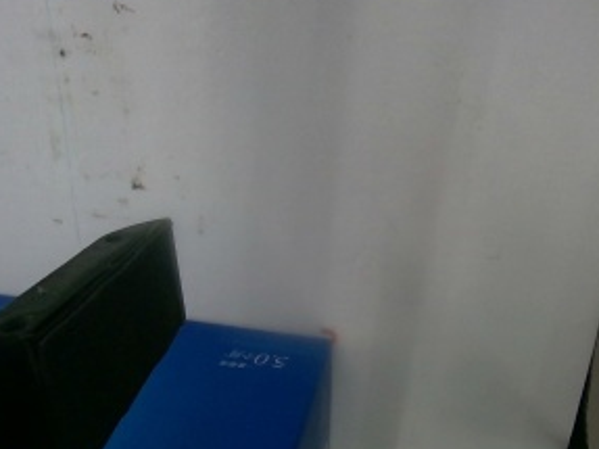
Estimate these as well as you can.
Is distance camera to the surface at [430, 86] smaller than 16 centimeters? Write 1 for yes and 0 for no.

0

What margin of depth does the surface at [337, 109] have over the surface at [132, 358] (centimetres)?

The surface at [337, 109] is 14.1 centimeters farther back.

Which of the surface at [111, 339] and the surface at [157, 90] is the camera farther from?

The surface at [157, 90] is deeper.

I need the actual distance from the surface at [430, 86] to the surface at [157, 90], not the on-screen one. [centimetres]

approx 13.8 centimeters

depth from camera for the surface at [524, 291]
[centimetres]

The depth is 22.6 centimeters.

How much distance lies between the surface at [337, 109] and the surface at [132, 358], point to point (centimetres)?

That's roughly 16.8 centimeters.

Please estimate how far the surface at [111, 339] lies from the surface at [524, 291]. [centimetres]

They're about 21.2 centimeters apart.

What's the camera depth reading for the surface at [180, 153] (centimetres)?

24.9 centimeters or so.

